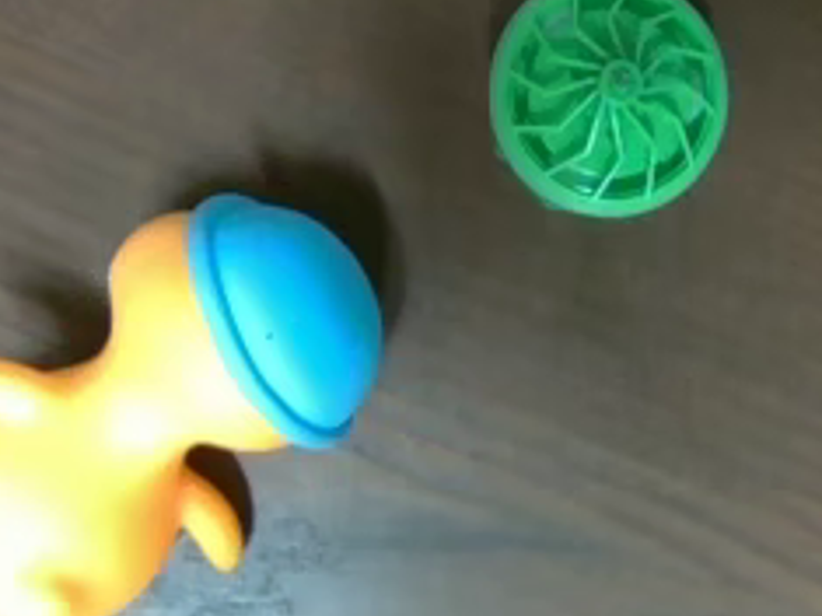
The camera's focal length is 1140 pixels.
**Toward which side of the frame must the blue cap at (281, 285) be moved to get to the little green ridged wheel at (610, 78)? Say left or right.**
right

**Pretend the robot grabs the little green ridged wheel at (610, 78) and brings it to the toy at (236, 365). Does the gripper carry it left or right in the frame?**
left

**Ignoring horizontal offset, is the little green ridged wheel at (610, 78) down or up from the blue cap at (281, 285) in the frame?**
up

